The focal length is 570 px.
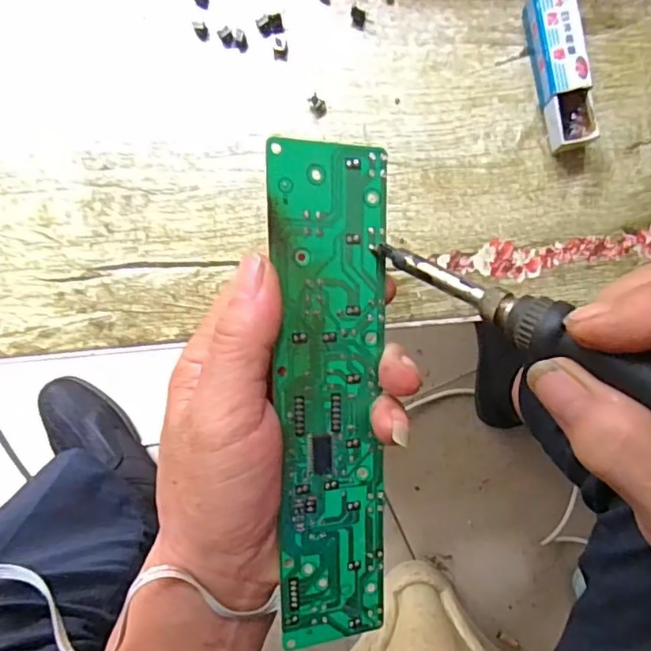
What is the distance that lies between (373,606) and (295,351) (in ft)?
0.40

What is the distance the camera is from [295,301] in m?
0.23

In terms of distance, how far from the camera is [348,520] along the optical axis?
24.1 cm

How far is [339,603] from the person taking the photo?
24.2 cm

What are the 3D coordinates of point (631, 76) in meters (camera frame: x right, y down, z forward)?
(0.161, -0.129, 0.295)

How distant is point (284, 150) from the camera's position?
0.22 meters

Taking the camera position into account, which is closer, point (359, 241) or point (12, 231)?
point (359, 241)

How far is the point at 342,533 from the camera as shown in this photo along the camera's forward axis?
24.0 cm

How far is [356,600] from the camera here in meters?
0.24

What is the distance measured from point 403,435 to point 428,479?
582mm

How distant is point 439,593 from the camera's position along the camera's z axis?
70.4cm

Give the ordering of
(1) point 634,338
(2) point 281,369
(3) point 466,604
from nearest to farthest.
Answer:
(1) point 634,338 < (2) point 281,369 < (3) point 466,604

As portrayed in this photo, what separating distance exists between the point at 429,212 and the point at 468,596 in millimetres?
660

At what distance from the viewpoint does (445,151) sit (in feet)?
0.98

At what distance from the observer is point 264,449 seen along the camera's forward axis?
0.21 m

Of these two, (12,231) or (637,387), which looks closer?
(637,387)

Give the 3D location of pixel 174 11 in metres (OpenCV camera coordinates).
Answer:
(-0.070, -0.149, 0.308)

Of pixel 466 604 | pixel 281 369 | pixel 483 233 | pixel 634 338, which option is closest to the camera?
pixel 634 338

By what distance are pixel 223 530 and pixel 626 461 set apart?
14.3 cm

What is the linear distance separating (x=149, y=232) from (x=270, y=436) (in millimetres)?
142

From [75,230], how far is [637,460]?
277mm

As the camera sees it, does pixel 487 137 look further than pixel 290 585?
Yes

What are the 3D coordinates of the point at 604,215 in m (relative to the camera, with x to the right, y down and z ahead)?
(0.149, -0.058, 0.293)
